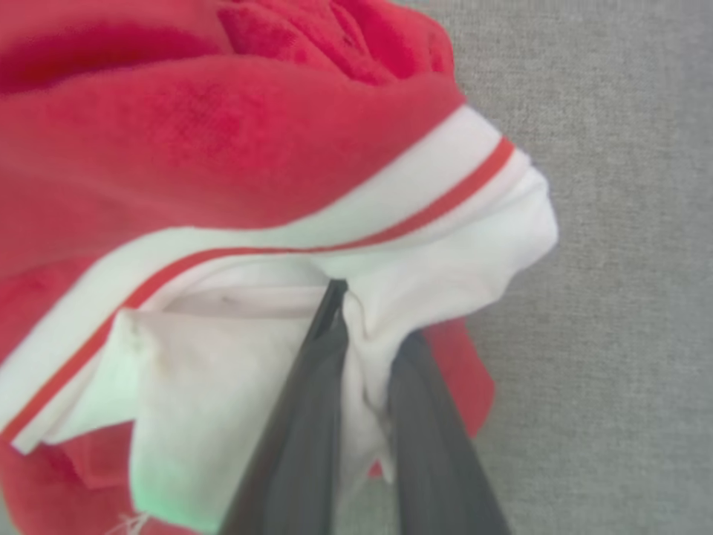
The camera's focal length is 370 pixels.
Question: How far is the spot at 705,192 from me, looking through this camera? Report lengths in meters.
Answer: Maybe 0.114 meters.

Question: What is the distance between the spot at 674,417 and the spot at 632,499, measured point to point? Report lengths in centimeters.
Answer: Just about 3.0 centimeters.

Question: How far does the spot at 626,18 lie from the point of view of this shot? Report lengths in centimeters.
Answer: It's roughly 12.4 centimeters from the lens.

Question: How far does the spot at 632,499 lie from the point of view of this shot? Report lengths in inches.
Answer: It's about 4.4 inches away.

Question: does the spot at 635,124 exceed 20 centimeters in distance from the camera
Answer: no

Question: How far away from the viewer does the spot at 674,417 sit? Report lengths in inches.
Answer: Roughly 4.3 inches.

